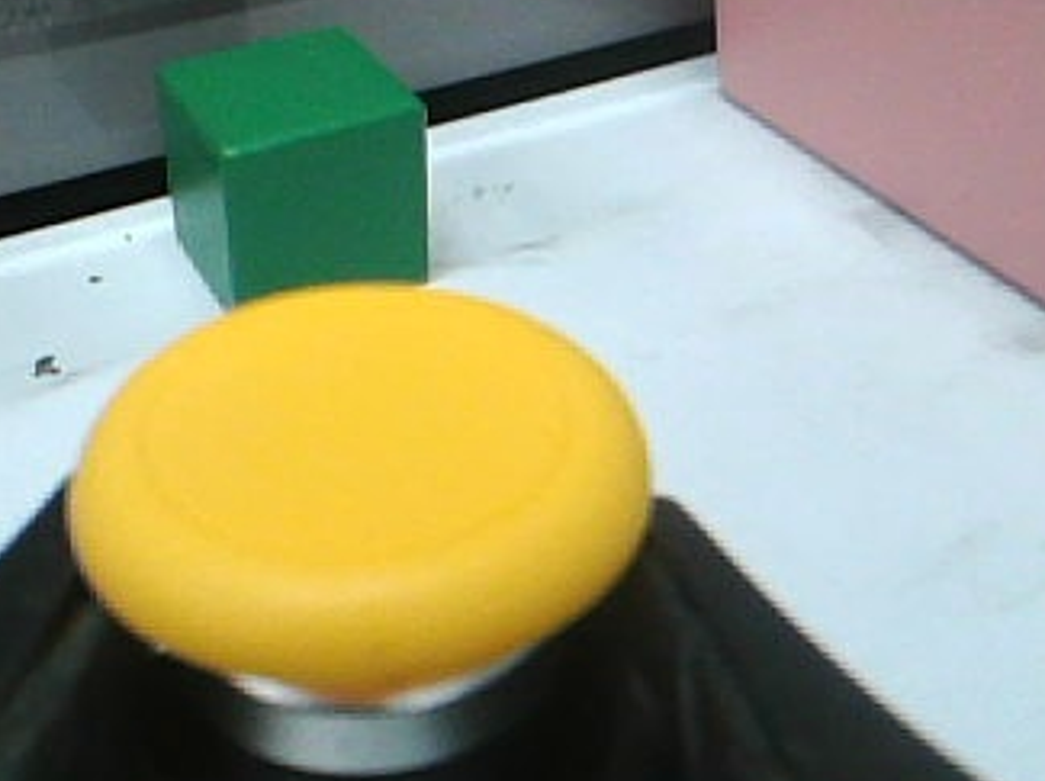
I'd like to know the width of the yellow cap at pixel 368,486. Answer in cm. Width-wise, the yellow cap at pixel 368,486 comes in at 3.7 cm.
